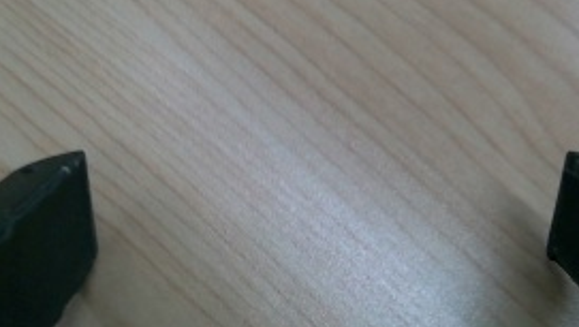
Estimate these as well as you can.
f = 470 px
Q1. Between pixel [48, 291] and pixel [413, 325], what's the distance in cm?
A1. 6.7 centimetres

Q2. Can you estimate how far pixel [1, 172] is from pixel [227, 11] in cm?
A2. 6.8 centimetres

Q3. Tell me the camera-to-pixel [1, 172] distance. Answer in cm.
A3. 10.4 centimetres

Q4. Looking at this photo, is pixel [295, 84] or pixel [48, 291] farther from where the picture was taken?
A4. Pixel [295, 84]

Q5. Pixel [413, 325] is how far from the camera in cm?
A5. 9.4 centimetres

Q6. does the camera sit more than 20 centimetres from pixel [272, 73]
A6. No

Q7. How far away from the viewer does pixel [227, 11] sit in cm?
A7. 12.4 centimetres

